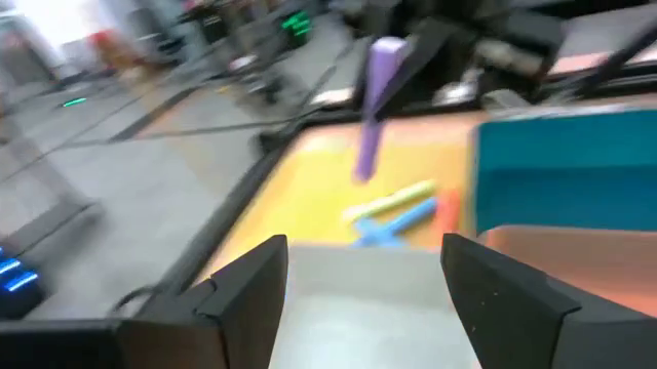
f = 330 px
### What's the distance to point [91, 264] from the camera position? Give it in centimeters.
203.4 cm

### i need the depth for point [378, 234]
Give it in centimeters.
37.7 cm

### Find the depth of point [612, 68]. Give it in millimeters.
473 mm

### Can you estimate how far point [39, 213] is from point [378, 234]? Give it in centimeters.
319.0 cm

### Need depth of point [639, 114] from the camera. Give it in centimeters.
35.0 cm

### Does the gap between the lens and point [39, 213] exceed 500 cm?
no

